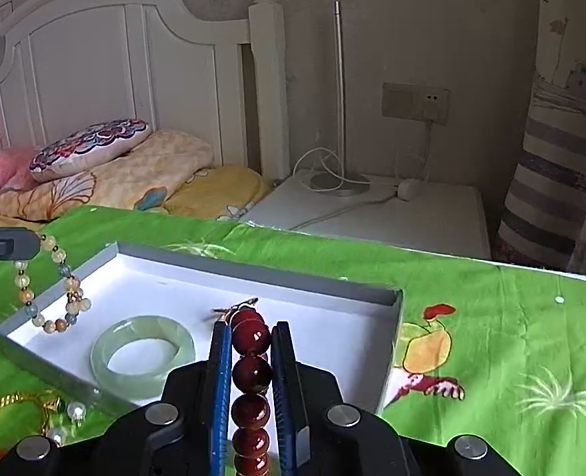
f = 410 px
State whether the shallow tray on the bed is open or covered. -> Open, with no cover
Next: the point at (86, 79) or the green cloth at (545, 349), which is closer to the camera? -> The green cloth at (545, 349).
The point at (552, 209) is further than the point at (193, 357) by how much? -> 360 mm.
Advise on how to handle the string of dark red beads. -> Grip the beads gently and lift them slowly so the string doesn't snag or snap.
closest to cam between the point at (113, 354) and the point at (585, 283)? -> The point at (113, 354).
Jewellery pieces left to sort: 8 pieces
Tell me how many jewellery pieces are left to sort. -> There are 8 jewellery pieces left to sort.
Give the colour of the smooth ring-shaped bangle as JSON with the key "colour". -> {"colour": "pale green"}
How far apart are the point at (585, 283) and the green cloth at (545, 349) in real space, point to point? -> 136 mm.
